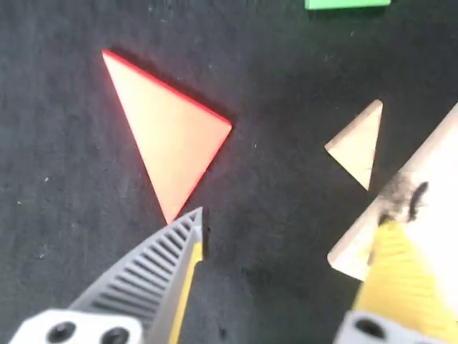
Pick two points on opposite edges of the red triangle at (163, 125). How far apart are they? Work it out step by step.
Physical size ≈ 4.1 cm
Edges: (134, 137), (209, 108)
Size in pixels = √((209 − 134)² + (137 − 108)²) = 80 px
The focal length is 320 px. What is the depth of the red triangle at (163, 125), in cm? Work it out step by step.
Distance from the camera = focal length × physical size / size in pixels = 320 × 4.1 / 80 = 16.4 cm
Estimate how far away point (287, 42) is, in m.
0.148
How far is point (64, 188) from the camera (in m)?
0.180
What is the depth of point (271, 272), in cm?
21.1
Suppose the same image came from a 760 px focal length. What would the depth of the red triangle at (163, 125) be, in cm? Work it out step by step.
Distance from the camera = focal length × physical size / size in pixels = 760 × 4.1 / 80 = 38.9 cm
